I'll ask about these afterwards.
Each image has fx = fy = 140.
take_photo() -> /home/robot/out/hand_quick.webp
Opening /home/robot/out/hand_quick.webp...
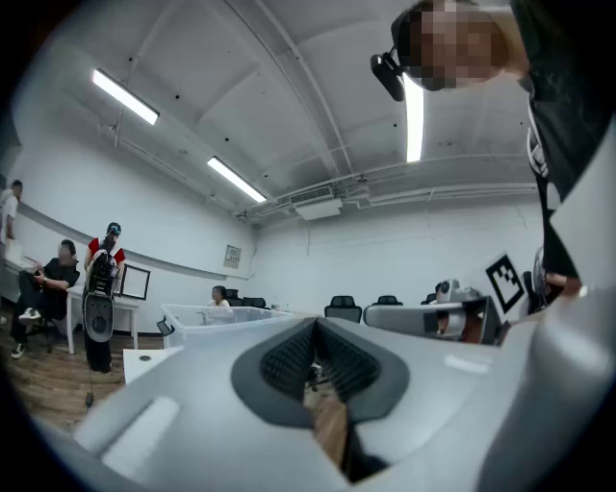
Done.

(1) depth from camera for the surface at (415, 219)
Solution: 8.1 feet
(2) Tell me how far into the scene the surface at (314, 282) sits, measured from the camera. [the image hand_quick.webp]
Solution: 9.7 feet
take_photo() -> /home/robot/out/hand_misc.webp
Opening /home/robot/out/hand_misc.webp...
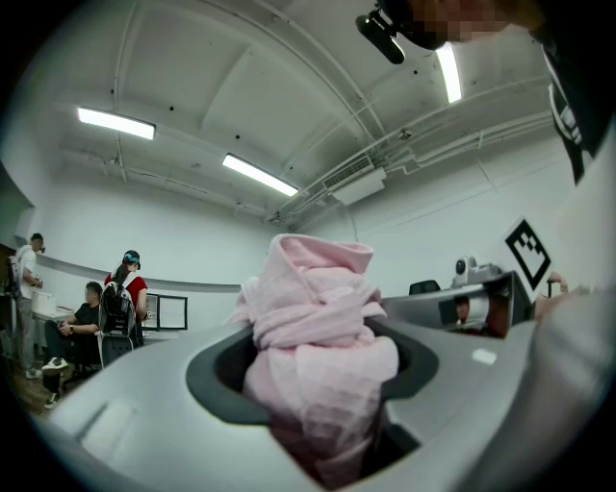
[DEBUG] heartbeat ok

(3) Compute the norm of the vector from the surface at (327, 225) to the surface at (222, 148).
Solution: 8.1 feet
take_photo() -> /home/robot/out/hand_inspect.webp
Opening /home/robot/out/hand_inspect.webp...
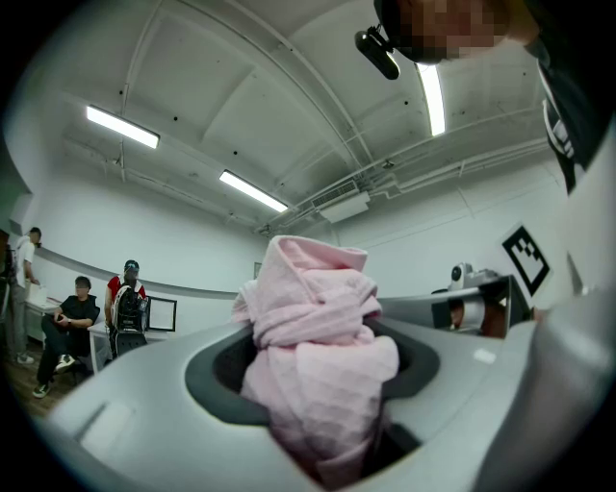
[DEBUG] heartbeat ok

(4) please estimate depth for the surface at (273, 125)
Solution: 5.4 feet
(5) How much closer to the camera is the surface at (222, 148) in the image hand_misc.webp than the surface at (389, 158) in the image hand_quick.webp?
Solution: 2.3 feet
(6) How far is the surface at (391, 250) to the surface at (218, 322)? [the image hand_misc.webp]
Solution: 10.7 feet
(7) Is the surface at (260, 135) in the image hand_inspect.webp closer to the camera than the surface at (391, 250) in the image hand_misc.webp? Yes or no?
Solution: yes
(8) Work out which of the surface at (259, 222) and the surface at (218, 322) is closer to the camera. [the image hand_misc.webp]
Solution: the surface at (218, 322)
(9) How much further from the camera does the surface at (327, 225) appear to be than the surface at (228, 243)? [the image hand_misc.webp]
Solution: 2.1 feet
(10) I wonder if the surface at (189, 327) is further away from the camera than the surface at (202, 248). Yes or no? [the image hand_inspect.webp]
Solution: no
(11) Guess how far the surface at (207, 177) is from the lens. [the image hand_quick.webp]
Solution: 8.0 feet
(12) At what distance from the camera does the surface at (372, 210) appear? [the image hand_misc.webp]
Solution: 8.5 feet
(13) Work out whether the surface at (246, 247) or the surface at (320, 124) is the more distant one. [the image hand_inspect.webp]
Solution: the surface at (246, 247)
